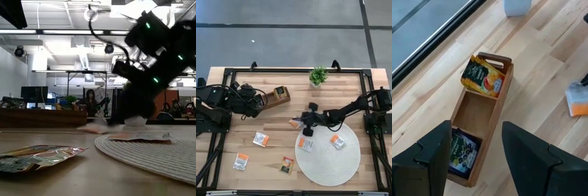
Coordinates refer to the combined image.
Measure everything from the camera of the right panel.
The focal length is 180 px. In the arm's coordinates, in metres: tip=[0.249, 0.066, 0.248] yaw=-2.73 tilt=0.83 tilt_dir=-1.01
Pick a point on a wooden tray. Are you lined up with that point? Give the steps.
Wooden tray: pixel (475, 113)
Where the gripper would land if it went straight down: (491, 169)
Error right in the image ≈ -0.027 m
Error up in the image ≈ 0.111 m
Image right, in the arm's axes = (cos(yaw), sin(yaw)) = (cos(-2.73), sin(-2.73)) = (-0.916, -0.400)
Image up, in the arm's axes = (-sin(yaw), cos(yaw)) = (0.400, -0.916)
Move = error right × image right + error up × image up = -0.027 × (-0.916, -0.400) + 0.111 × (0.400, -0.916) = (0.069, -0.091) m
Target = tip + move = (0.249, 0.066) + (0.069, -0.091) = (0.318, -0.025) m
Length of the move = √(0.069² + (-0.091)²) = 0.114 m
Lined up (within 0.02 m)? 0.114 ≥ 0.02, so no
